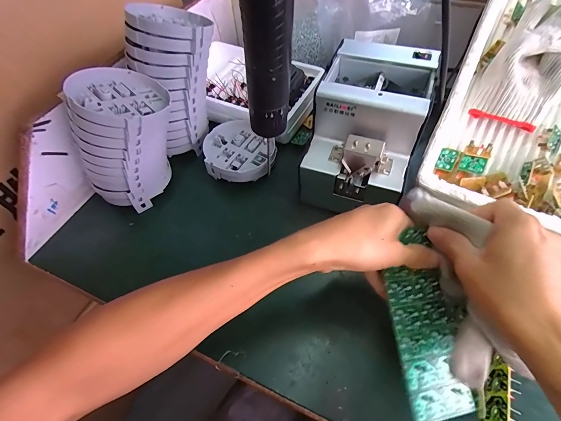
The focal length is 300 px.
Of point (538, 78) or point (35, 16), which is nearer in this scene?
point (35, 16)

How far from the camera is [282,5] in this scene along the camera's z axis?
19.1cm

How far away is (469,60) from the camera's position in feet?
1.220

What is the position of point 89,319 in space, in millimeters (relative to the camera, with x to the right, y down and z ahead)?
(-143, 82, 227)

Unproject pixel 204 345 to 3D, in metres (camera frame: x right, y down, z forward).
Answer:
(-0.089, 0.158, 0.354)

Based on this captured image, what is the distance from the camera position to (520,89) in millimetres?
379

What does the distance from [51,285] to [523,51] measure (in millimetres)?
740

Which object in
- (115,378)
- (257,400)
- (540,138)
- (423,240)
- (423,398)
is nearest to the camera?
(115,378)

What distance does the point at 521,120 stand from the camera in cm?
38.3

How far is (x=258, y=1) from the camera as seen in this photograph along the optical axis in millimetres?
188

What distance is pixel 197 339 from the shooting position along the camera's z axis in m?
0.247

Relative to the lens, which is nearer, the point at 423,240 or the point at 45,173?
the point at 423,240

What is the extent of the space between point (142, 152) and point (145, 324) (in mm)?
211

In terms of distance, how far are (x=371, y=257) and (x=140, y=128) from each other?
0.269 metres

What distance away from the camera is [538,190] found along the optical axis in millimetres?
370

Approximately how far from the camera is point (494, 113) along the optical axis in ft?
1.278

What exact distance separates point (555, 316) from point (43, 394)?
0.328 metres

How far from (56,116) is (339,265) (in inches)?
14.73

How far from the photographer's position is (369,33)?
0.472 m

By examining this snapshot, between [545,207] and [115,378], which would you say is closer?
[115,378]

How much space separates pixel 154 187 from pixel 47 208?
0.132m

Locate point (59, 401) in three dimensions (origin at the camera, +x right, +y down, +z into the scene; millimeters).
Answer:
(-149, 129, 204)

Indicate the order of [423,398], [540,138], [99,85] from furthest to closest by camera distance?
[540,138], [99,85], [423,398]
